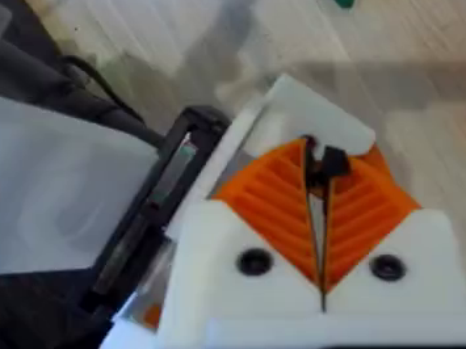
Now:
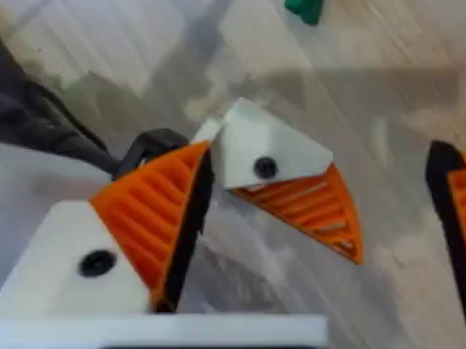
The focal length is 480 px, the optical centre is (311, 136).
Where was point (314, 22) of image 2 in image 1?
[348, 6]
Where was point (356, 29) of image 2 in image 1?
[390, 13]
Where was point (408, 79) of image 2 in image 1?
[442, 64]
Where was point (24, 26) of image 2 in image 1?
[61, 6]
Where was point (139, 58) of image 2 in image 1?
[174, 39]
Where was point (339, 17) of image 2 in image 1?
[373, 1]
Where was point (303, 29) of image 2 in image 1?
[337, 12]
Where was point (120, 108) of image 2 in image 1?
[153, 88]
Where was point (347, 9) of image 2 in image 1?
out of view
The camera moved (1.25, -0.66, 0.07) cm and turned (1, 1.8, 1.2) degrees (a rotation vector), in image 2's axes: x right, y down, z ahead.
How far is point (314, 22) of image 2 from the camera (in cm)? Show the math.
In image 1: (348, 6)
Lens distortion: small
With the camera's turn undone = (348, 6) rotated by (-1, -1.8, -1.2) degrees = (330, 15)
Shift in x = 330 - 314 = 16 px
Pixels from centre = 330 - 311 = 19 px
Depth = (focal length · move right - pixels from centre · move ahead) / shift = (480 · 1.25 - 19 · 0.07) / 16 = (600 - 1.33) / 16 = 598.67 / 16 = 37.4 cm
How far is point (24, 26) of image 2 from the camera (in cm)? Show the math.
In image 1: (61, 6)
Lens distortion: small
With the camera's turn undone = (61, 6) rotated by (-1, -1.8, -1.2) degrees = (40, 18)
Shift in x = 40 - 24 = 16 px
Pixels from centre = 40 - 311 = -271 px
Depth = (focal length · move right - pixels from centre · move ahead) / shift = (480 · 1.25 - (-271) · 0.07) / 16 = (600 - (-18.97)) / 16 = 618.97 / 16 = 38.7 cm
